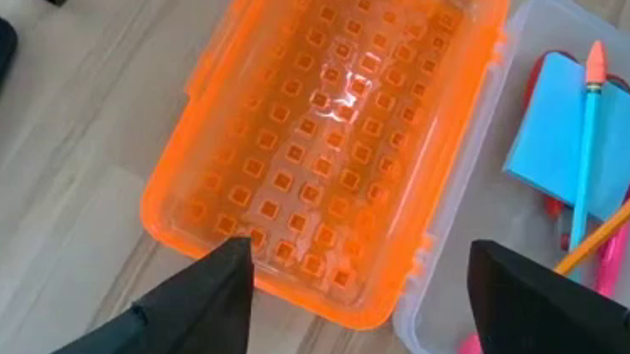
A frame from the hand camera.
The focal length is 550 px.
Query: Going by the picture, should the blue notepad be shifted left or right to make it more off-centre?
Result: right
Query: Once the image is turned upside down by a half-turn rotation, is the orange lid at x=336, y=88 on the left or right of the blue notepad?
Result: right
Query: Printing this photo line by line beginning at the top, would the blue notepad start printing later than the orange lid?
Result: yes
